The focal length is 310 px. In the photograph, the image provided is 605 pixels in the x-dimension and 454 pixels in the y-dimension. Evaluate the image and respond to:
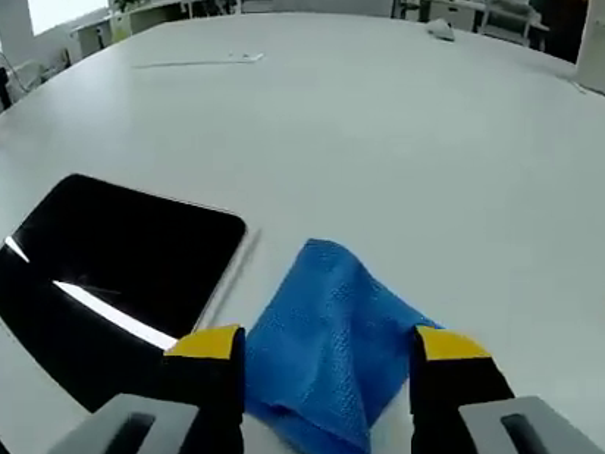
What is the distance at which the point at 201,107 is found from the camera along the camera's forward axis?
348 millimetres

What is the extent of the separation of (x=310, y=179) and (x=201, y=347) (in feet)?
0.57

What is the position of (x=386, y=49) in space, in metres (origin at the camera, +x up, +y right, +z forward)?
(0.358, 0.172, 0.535)

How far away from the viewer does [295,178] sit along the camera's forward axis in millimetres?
244

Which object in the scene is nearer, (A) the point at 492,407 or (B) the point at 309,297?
(A) the point at 492,407

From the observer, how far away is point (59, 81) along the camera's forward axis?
0.58 meters

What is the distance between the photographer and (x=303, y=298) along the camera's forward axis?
15.3 cm

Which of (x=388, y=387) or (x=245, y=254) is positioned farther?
(x=245, y=254)

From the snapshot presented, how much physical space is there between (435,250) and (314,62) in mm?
402

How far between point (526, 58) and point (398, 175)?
0.85m

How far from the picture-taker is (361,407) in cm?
10.8

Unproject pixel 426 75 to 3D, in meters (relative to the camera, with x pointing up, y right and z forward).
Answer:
(0.241, 0.201, 0.426)

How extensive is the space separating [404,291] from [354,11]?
1.10 meters

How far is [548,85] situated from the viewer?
471 mm

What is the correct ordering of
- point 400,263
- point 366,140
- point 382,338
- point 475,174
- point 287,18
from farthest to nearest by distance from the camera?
point 287,18 > point 366,140 > point 475,174 > point 400,263 > point 382,338

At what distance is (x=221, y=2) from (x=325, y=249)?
4159 mm

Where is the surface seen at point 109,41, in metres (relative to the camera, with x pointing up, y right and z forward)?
(2.570, -2.850, 3.212)

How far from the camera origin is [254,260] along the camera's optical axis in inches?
7.44

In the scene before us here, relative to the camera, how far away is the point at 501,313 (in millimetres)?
154

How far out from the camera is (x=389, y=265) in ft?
0.61

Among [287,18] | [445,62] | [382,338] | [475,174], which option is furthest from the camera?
[287,18]

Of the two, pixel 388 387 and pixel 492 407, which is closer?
pixel 492 407

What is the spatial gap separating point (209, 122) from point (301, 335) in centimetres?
26.6
